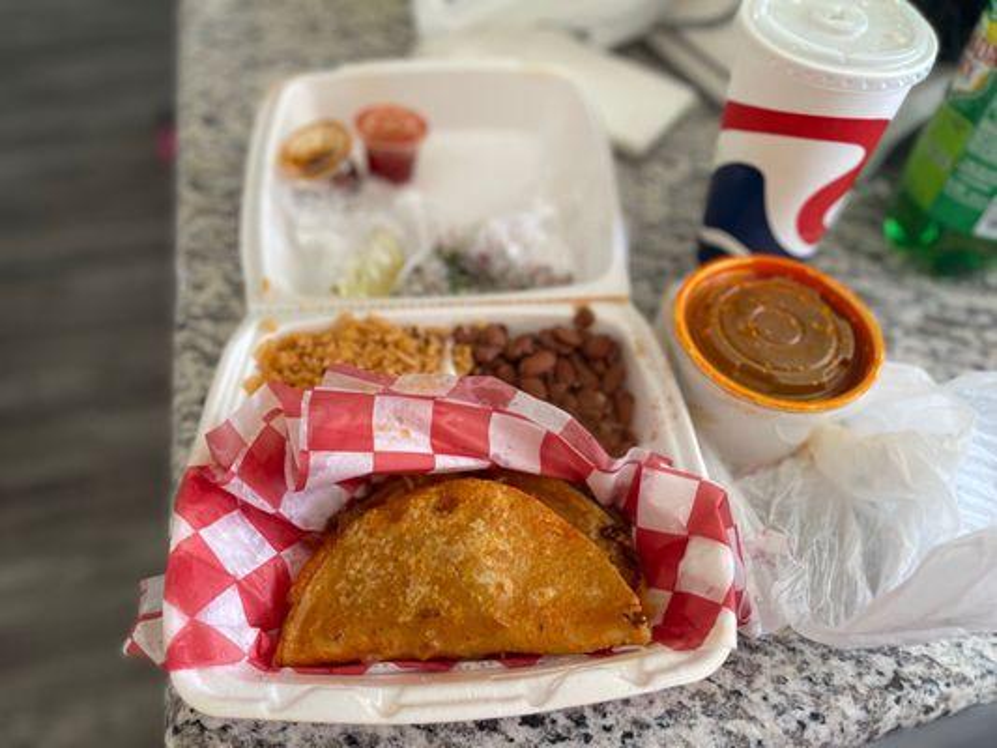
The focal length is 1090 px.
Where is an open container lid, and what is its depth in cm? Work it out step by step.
Location: (455, 169)
Edges: (245, 180), (612, 165)
Size in pixels = √((612 − 245)² + (180 − 165)²) = 367 px
Actual size ≈ 21.5 cm
Depth = focal length × actual size / size in pixels = 1090 × 21.5 / 367 = 63.9 cm
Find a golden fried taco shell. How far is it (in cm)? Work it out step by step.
Location: (455, 584)
Edges: (294, 588), (623, 580)
Size in pixels = √((623 − 294)² + (588 − 580)²) = 329 px
Actual size ≈ 12.8 cm
Depth = focal length × actual size / size in pixels = 1090 × 12.8 / 329 = 42.4 cm
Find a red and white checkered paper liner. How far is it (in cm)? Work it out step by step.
Location: (406, 434)
Edges: (176, 518), (726, 502)
Size in pixels = √((726 − 176)² + (518 − 502)²) = 550 px
Actual size ≈ 22.1 cm
Depth = focal length × actual size / size in pixels = 1090 × 22.1 / 550 = 43.8 cm
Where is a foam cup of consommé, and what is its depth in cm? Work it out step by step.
Location: (747, 406)
Edges: (708, 440), (833, 279)
Size in pixels = √((833 − 708)² + (440 − 279)²) = 204 px
Actual size ≈ 8.9 cm
Depth = focal length × actual size / size in pixels = 1090 × 8.9 / 204 = 47.6 cm
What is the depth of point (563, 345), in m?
0.509
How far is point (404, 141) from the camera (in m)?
0.614
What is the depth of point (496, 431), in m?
0.449
